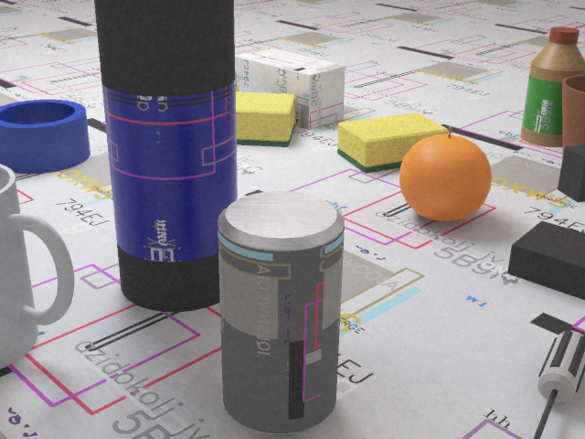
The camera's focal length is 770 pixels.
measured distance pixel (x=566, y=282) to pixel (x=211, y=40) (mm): 309
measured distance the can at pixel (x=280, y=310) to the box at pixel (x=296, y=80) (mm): 543
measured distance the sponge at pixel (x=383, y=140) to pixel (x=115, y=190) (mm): 334
